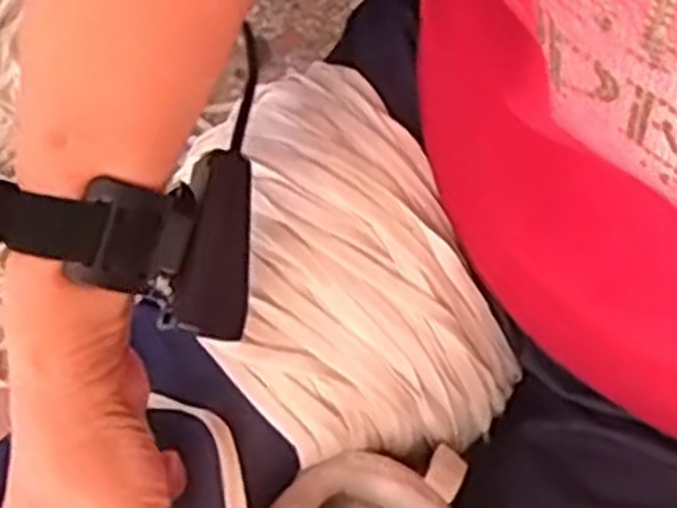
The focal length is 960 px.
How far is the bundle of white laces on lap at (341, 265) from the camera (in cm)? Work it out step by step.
Endpoints: (291, 73), (459, 449)
True size ≈ 17.7 cm
Size in pixels = √((459 − 291)² + (449 − 73)²) = 412 px
Distance from the camera = focal length × true size ÷ size in pixels = 960 × 17.7 ÷ 412 = 41.2 cm
